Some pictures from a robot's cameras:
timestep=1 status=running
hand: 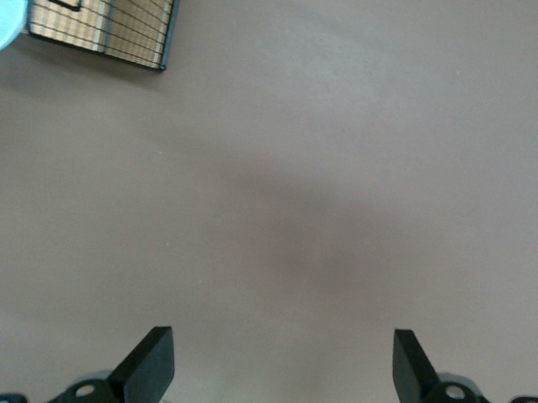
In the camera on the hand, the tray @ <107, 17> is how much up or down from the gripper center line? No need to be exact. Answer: up: 215mm
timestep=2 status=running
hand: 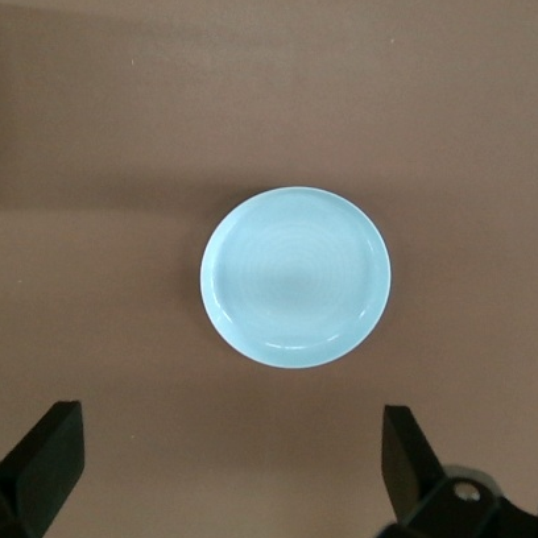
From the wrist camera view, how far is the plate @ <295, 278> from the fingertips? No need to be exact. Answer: about 350mm
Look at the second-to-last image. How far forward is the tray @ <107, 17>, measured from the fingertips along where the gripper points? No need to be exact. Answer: about 225mm
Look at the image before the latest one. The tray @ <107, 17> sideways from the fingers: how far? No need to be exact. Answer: left: 187mm
